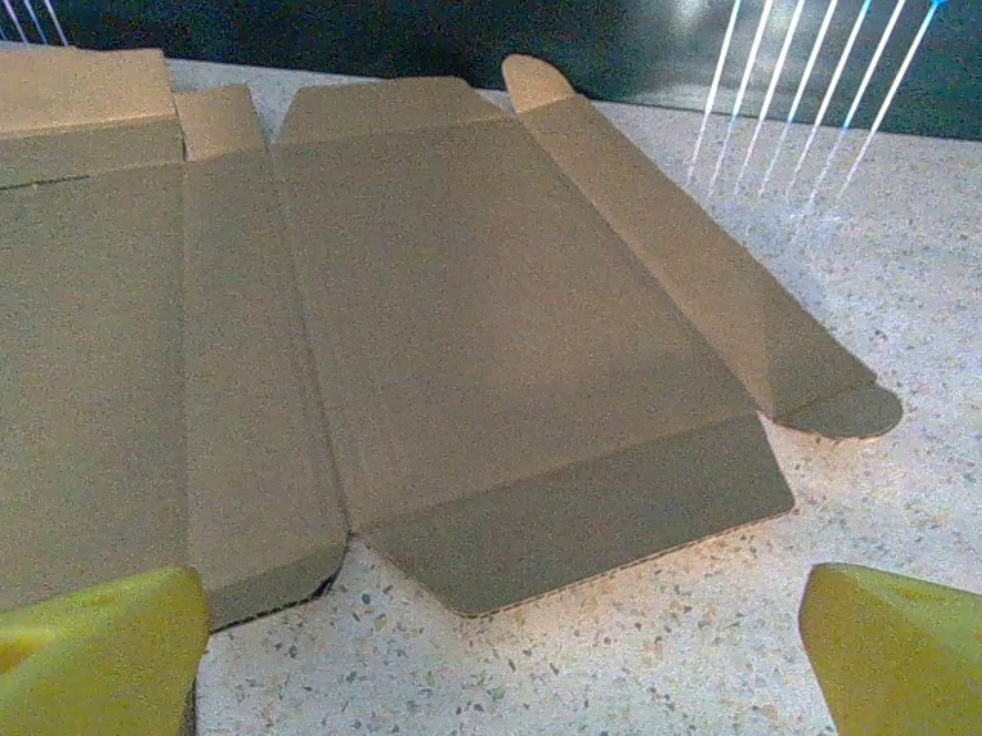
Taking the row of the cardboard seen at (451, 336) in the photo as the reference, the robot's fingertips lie below it.
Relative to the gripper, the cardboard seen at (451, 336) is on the left.
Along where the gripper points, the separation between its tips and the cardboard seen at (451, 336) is 172 mm.
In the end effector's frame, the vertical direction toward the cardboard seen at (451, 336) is down.
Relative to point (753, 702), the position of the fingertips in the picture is higher.
